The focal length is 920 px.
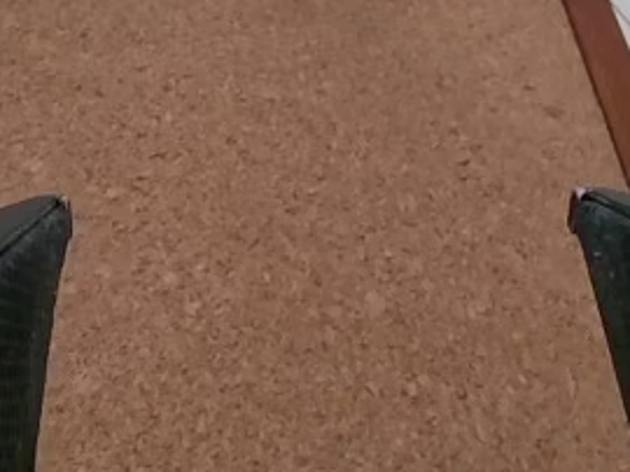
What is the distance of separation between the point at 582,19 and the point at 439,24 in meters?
0.06

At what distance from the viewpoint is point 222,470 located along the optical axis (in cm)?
20.3

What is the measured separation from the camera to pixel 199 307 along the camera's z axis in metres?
0.23

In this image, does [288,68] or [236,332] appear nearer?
[236,332]

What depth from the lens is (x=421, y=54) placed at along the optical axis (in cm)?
30.3

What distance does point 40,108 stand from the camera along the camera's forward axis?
0.836ft

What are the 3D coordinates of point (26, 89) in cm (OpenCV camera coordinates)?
(-8.4, -4.2, 25.8)

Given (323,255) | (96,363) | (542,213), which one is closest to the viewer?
(96,363)

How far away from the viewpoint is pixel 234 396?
0.21 m

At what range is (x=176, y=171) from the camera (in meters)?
0.25

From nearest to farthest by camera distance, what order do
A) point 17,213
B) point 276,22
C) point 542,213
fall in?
1. point 17,213
2. point 542,213
3. point 276,22

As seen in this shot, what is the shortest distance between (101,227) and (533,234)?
120 mm

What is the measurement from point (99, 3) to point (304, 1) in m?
0.07

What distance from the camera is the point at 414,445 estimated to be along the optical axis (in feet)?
0.71

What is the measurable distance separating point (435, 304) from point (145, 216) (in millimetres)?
78

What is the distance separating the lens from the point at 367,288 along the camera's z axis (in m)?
0.24

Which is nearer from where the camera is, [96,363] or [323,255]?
[96,363]

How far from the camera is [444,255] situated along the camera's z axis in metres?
0.25

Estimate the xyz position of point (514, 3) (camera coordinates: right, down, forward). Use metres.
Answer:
(0.072, -0.084, 0.332)

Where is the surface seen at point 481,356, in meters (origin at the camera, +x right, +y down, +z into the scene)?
(0.041, 0.029, 0.236)

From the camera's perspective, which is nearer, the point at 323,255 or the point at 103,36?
the point at 323,255

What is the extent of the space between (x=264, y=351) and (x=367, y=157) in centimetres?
7.3

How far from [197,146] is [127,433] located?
8.8 centimetres
